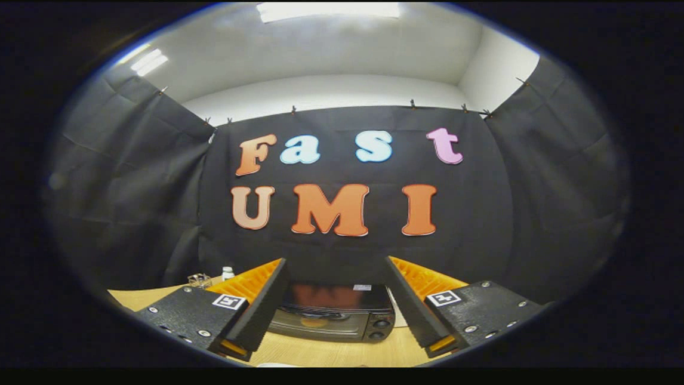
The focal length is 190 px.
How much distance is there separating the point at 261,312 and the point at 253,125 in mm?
1264

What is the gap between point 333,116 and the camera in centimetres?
100.9

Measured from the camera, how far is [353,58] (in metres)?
1.600

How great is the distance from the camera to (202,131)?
982 mm

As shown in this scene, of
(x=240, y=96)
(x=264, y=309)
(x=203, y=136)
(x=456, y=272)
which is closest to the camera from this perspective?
(x=264, y=309)

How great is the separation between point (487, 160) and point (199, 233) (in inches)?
70.19

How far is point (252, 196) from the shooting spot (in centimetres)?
95.5

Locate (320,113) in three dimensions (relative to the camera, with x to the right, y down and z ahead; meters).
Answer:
(-0.124, -0.526, 1.030)

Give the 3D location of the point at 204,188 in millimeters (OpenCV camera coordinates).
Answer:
(-878, -26, 1000)

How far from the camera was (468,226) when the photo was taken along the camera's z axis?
76.9cm

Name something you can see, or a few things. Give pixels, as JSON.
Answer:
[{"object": "oven", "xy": [333, 319]}]

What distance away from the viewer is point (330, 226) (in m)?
0.859

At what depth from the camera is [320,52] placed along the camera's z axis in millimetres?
1474

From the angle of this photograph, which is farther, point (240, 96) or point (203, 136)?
point (240, 96)

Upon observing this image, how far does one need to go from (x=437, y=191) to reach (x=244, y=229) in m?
1.007

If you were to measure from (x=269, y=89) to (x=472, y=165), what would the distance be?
2102 mm

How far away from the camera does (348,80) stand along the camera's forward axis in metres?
1.798

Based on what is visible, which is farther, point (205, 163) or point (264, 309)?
point (205, 163)
